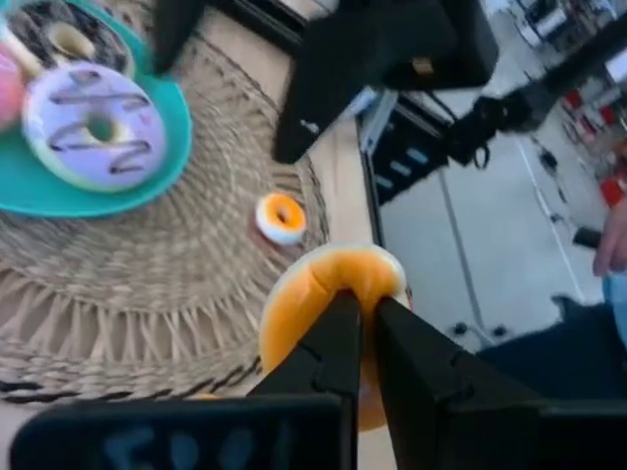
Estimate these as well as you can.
(1) Which way would you flick the lilac donut at (81, 97), right or left from the camera's view, to shrink its gap to the small orange donut at (281, 216)? Format: JSON
Solution: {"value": "right"}
(2) If the two were slid sideways, each keeping its distance from the camera, until they overlapped in the picture, which of the lilac donut at (81, 97) or the small orange donut at (281, 216) would be on top? Format: JSON
Solution: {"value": "the lilac donut"}
(3) In a horizontally mirrored copy of this shot, the lilac donut at (81, 97) sits on which side of the small orange donut at (281, 216), right or left? Format: JSON
Solution: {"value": "right"}
